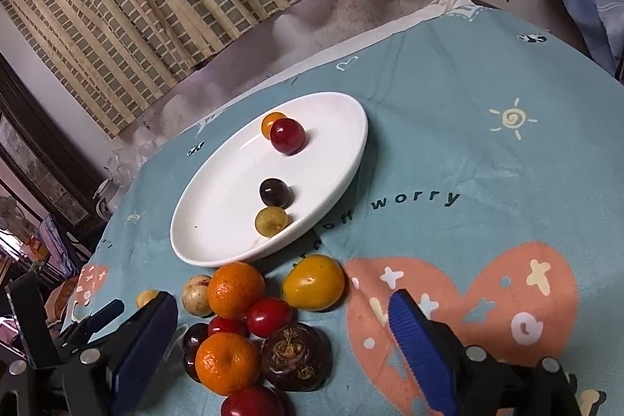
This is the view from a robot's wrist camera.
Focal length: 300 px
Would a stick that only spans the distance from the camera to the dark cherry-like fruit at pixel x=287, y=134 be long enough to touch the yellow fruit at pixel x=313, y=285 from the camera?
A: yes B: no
A
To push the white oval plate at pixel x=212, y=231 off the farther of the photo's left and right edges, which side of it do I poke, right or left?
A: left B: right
A
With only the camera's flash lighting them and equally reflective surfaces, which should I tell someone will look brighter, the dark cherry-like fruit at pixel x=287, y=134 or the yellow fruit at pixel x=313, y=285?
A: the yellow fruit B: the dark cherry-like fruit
A
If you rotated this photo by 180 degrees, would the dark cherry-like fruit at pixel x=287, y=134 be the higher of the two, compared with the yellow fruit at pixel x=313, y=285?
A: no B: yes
A
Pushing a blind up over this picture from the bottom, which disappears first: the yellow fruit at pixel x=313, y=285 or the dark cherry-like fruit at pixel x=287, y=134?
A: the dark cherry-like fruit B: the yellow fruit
B
